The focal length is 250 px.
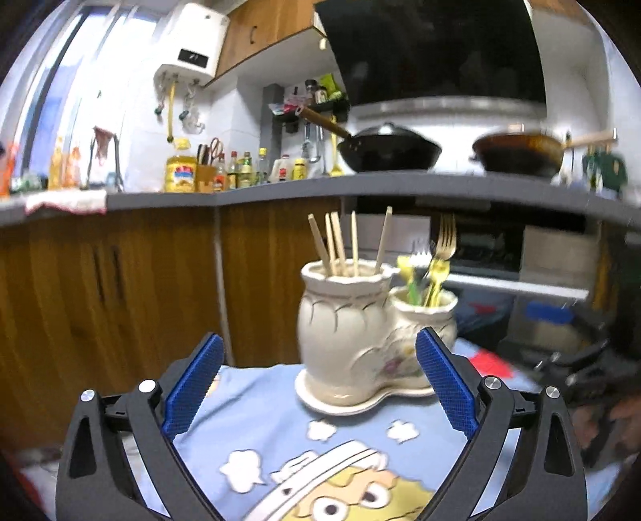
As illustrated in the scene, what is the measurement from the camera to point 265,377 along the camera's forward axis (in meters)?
0.275

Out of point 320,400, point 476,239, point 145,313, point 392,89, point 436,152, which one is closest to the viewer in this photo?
point 320,400

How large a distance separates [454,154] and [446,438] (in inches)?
39.43

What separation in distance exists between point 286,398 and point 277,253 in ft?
1.517

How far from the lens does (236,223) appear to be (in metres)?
0.742

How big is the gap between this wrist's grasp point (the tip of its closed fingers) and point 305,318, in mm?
84

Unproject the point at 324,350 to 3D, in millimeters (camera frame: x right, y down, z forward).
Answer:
(3, 72, 201)

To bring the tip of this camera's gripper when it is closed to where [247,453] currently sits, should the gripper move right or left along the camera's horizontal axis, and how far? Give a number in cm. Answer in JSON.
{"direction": "left", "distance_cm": 6.4}

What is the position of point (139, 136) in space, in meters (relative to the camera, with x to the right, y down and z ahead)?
(-0.921, -0.653, 0.874)

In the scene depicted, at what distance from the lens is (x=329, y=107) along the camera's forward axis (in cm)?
102.2

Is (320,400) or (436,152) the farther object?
(436,152)

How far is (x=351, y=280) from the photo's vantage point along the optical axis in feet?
0.627

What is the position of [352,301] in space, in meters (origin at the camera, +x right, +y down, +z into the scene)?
(0.025, 0.029, 0.195)

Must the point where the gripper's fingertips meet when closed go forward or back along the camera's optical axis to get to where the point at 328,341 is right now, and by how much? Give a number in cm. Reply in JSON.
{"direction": "forward", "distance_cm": 6.7}

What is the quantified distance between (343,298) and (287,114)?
1.233 metres

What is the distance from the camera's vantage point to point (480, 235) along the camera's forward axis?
1.273ft

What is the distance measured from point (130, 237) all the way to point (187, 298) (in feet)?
0.921

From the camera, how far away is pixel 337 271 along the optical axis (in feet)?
0.845

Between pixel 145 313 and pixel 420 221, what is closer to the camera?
pixel 420 221

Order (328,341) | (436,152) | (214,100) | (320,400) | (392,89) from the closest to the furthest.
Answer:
(328,341) → (320,400) → (436,152) → (392,89) → (214,100)

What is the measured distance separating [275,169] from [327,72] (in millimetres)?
626

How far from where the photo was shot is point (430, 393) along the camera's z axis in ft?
0.728

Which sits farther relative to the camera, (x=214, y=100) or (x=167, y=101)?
(x=214, y=100)

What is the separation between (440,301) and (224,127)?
4.382ft

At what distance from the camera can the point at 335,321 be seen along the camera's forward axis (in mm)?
195

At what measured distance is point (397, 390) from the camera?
0.760 ft

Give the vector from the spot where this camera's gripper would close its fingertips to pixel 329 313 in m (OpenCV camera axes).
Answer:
(0.008, 0.005, 0.067)
